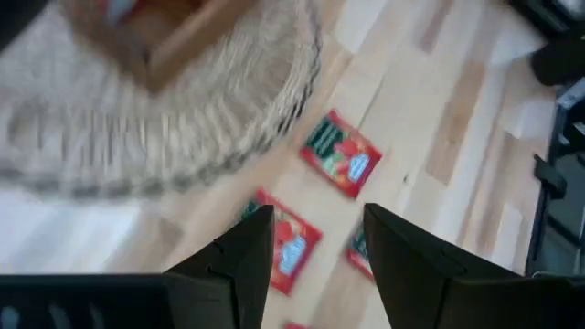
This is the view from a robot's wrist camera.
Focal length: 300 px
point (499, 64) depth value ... 445 mm
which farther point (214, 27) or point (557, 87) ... Point (557, 87)
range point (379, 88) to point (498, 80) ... 222 mm
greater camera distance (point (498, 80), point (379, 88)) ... Point (498, 80)
